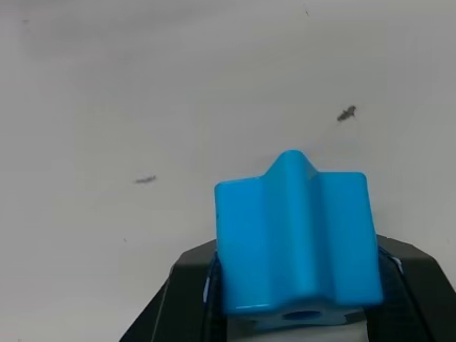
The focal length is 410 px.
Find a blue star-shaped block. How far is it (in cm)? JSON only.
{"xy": [297, 248], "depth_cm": 7.0}
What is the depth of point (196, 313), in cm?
6.6
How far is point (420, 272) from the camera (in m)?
0.07
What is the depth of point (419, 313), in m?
0.06
